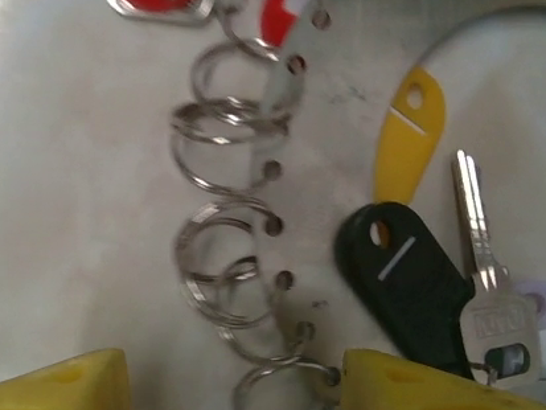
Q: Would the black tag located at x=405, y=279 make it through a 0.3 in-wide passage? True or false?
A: false
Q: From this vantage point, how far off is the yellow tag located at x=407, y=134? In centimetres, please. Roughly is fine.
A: around 12 cm
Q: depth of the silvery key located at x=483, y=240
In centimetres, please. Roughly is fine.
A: around 12 cm
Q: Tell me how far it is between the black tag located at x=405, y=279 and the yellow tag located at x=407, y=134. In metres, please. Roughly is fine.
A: around 0.03 m
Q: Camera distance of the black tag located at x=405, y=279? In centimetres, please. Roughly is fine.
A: around 11 cm
